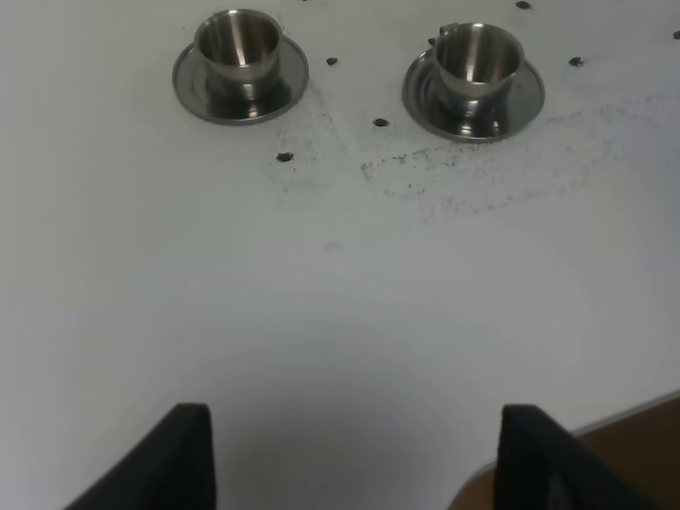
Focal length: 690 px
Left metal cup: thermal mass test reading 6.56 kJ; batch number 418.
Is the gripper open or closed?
It's open.
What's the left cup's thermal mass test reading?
6.56 kJ
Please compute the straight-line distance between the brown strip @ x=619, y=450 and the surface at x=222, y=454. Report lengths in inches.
10.8
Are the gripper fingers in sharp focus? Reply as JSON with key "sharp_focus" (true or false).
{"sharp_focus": false}
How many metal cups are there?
Two.
